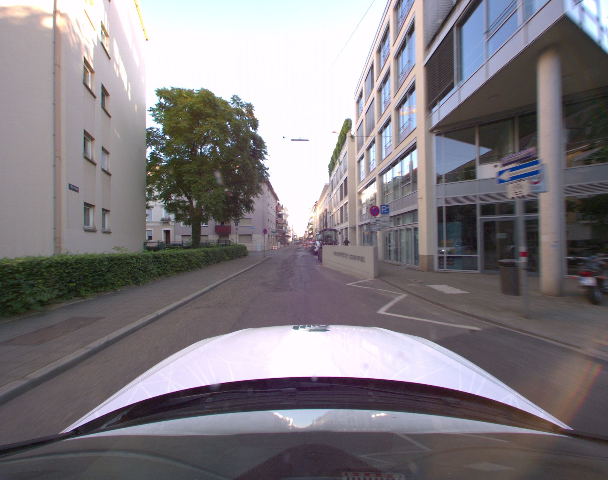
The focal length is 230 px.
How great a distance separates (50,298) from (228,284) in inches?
172

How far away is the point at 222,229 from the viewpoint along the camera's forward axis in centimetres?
3643

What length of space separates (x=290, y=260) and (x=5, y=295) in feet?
48.8

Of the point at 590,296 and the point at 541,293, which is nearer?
the point at 590,296

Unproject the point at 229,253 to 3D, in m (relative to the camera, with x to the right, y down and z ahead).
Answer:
(-6.28, 1.14, 18.03)

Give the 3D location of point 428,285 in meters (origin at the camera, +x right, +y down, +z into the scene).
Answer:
(3.98, 1.51, 7.50)

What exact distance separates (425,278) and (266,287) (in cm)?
594

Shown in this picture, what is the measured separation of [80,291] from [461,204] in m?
13.8

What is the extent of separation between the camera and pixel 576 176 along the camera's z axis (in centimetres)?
827

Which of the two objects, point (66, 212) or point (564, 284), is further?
point (66, 212)

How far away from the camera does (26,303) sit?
467cm

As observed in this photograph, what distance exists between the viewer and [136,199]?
15387 millimetres

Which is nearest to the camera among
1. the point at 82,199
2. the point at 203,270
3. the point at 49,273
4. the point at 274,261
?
the point at 49,273

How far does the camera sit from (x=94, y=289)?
21.1 feet

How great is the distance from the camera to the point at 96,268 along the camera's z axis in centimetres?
639

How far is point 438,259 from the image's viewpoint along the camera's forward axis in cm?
1063

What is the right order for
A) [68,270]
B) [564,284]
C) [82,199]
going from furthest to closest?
[82,199] → [564,284] → [68,270]

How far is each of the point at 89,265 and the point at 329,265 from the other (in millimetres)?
10113

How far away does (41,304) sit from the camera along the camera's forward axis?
507 cm

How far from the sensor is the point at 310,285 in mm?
7643

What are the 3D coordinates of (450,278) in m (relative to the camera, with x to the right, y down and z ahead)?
(5.25, 1.46, 8.39)

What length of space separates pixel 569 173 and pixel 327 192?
139ft
